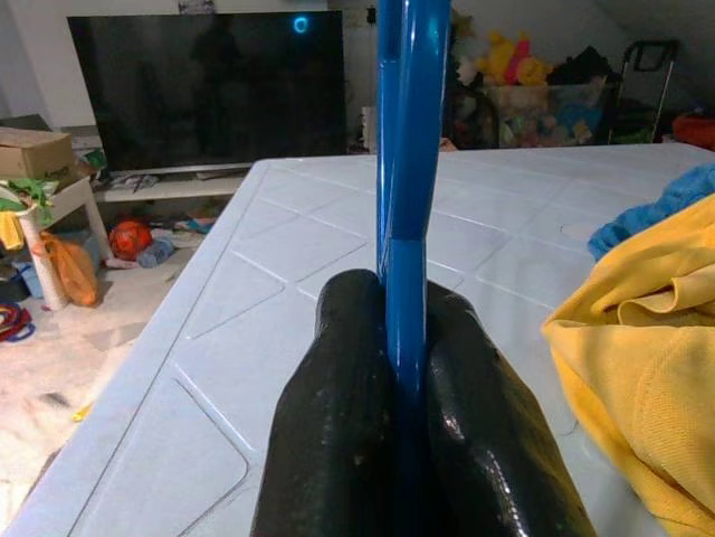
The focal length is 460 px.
[INFO] the point at (685, 269) depth estimate: 0.246 meters
[INFO] measured distance the point at (254, 286) to the point at (286, 187): 0.306 meters
[INFO] the point at (674, 242) depth value: 0.267 meters
[INFO] camera proximity the point at (254, 286) vs the point at (351, 285): the point at (351, 285)
[INFO] distance from camera to the point at (286, 187): 0.649 meters
[INFO] the point at (527, 244) observed depth: 0.441 meters
[INFO] spatial distance the point at (685, 269) to the point at (527, 244): 0.197 meters
